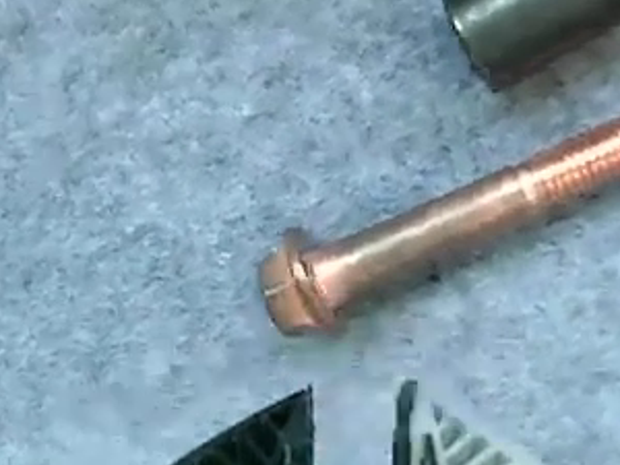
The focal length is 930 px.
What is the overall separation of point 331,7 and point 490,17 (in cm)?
2.9

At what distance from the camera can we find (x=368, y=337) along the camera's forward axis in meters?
0.16

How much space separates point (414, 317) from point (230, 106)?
47mm

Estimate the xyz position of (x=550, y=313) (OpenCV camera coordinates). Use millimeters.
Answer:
(41, 14, 156)

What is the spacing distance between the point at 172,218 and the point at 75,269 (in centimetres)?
2.0

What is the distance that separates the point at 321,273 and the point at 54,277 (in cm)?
5.0

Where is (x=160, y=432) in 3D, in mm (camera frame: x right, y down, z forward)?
(-27, 37, 171)

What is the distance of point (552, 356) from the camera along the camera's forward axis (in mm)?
157

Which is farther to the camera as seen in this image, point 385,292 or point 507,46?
point 385,292

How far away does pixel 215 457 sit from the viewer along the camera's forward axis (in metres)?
0.11

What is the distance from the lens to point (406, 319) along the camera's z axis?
0.16 metres

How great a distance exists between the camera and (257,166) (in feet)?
0.52

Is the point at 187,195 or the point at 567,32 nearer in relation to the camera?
the point at 567,32

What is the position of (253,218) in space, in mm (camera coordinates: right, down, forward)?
(-10, -2, 161)

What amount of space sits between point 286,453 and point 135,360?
0.06 meters

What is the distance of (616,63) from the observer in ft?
0.48

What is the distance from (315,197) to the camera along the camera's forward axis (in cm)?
15.8

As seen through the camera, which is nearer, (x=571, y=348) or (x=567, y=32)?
(x=567, y=32)

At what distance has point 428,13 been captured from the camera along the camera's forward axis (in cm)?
14.9

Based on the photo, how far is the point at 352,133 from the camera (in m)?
0.15

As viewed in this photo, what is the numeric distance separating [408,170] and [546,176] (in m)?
0.02
